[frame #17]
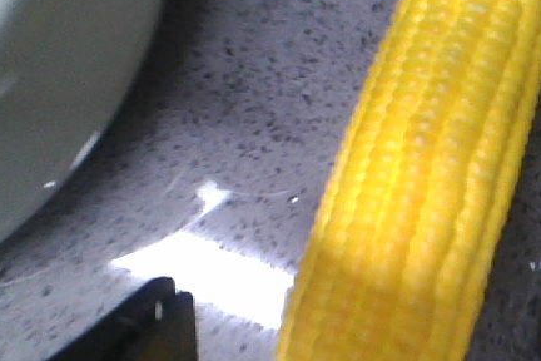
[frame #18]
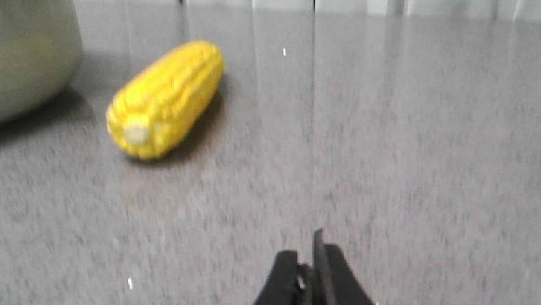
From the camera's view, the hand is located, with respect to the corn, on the right.
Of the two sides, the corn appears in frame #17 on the right.
